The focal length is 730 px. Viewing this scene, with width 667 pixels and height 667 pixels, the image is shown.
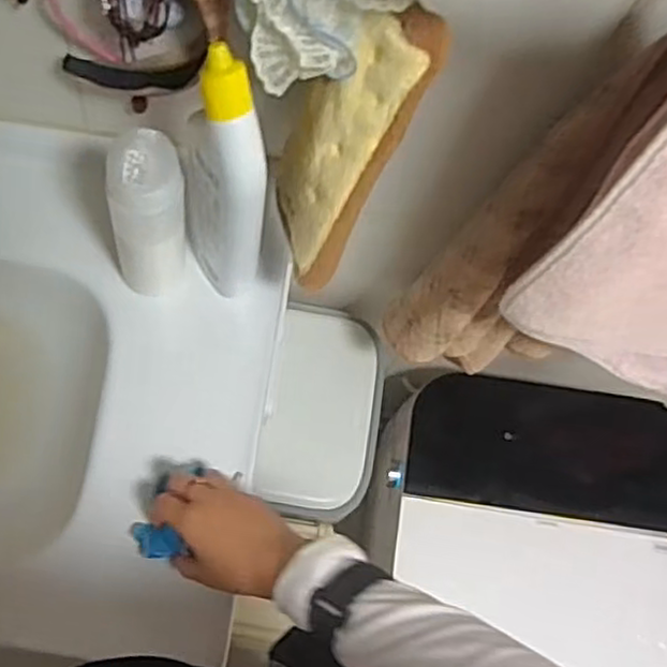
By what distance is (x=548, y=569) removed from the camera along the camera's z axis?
0.994 m

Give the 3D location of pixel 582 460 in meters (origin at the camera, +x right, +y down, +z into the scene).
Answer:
(0.487, 0.262, 1.559)

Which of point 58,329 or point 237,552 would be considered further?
point 58,329

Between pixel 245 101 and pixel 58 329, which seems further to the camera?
pixel 58 329

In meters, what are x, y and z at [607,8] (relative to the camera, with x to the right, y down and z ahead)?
(0.175, -0.211, 0.577)

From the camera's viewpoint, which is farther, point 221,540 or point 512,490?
point 512,490

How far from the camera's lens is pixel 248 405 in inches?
25.51

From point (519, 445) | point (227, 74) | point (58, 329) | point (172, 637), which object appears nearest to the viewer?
point (227, 74)

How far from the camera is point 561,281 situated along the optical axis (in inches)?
22.21

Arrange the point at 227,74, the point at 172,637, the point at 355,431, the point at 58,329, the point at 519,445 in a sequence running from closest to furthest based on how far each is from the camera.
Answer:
the point at 227,74, the point at 172,637, the point at 58,329, the point at 355,431, the point at 519,445

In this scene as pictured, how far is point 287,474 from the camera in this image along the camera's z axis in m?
0.875

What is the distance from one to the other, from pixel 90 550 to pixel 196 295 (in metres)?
0.255

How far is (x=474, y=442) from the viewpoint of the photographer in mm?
1567

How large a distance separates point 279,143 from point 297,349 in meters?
0.347

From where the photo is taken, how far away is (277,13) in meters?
0.475

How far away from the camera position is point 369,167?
537 millimetres

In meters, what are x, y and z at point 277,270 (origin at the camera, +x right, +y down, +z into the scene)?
(-0.054, -0.055, 0.691)

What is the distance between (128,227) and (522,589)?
2.344ft

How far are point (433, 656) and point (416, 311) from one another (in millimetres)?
415

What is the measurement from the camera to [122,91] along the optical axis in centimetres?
63.8

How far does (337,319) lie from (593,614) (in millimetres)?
512

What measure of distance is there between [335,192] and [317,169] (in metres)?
0.020

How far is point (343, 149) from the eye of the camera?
0.537 meters
